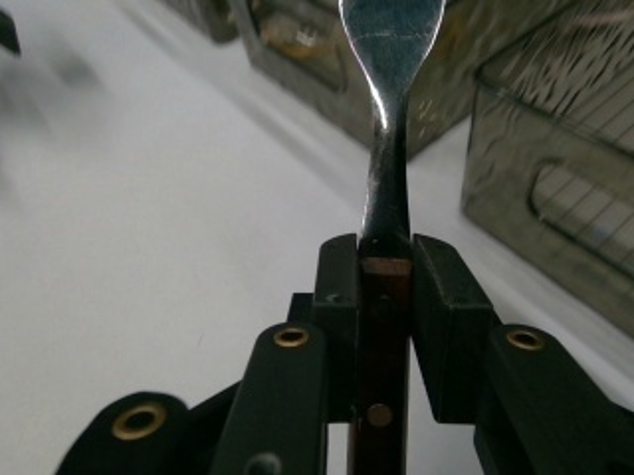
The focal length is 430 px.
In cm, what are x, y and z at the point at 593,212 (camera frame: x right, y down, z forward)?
(12.6, -1.1, 18.9)

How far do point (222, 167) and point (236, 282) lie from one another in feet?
0.26

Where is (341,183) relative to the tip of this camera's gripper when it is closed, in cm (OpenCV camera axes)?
(-0.2, -3.5, 11.7)

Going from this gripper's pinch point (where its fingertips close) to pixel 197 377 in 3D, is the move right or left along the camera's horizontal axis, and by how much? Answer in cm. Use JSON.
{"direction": "left", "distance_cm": 6.5}

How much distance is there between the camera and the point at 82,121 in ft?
0.99

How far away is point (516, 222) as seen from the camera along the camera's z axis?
6.81 inches

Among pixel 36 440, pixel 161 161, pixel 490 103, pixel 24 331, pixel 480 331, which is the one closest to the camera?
pixel 480 331

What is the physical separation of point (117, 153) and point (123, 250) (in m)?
0.08

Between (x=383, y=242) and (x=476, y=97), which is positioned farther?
(x=476, y=97)

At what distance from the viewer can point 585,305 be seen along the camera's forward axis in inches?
6.64

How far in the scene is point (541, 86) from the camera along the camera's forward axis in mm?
187

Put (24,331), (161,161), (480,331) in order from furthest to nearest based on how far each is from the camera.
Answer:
(161,161) → (24,331) → (480,331)

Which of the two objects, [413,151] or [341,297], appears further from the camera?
[413,151]

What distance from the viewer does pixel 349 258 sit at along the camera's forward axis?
0.08 meters

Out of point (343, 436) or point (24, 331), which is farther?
point (24, 331)

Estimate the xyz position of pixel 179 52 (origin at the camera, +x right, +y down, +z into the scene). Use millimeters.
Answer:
(-104, -141, 333)

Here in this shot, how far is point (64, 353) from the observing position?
0.20 m

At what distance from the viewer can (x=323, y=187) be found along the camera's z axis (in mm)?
229

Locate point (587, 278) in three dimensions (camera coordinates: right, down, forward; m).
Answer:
(0.103, 0.015, 0.158)

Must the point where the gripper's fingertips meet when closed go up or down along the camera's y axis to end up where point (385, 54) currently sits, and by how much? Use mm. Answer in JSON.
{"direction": "up", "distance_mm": 43}

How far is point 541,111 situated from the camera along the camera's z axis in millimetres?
131

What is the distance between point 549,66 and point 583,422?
0.582 ft

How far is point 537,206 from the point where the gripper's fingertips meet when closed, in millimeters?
84

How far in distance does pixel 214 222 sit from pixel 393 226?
0.519 ft

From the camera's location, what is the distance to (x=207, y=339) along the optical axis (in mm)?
192

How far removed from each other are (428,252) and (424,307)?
0.040 ft

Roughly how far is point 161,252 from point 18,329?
0.244ft
